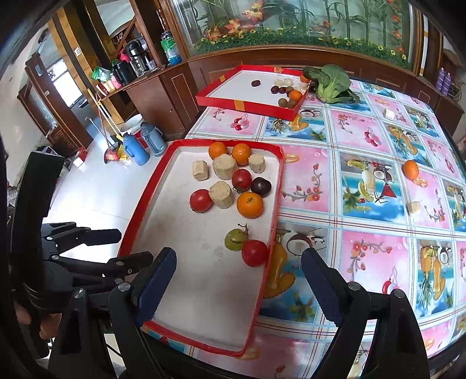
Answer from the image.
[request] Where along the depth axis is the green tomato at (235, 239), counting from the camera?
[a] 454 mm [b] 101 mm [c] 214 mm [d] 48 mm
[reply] c
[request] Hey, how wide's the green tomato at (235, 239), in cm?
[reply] 2.3 cm.
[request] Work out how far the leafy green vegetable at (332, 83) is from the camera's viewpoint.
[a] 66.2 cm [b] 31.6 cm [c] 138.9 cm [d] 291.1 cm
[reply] b
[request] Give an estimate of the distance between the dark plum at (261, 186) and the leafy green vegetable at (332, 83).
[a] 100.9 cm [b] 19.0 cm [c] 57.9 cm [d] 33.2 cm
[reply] d
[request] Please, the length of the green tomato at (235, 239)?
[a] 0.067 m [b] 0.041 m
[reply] b
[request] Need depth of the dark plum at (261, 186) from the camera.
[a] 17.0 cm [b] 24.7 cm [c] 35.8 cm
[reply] b
